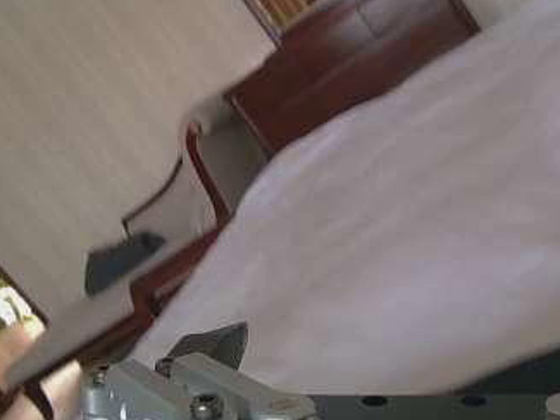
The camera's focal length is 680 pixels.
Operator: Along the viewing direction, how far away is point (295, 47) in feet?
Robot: 10.0 feet.
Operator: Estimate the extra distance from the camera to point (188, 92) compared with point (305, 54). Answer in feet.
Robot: 2.3 feet.
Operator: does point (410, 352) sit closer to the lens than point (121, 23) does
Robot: Yep.
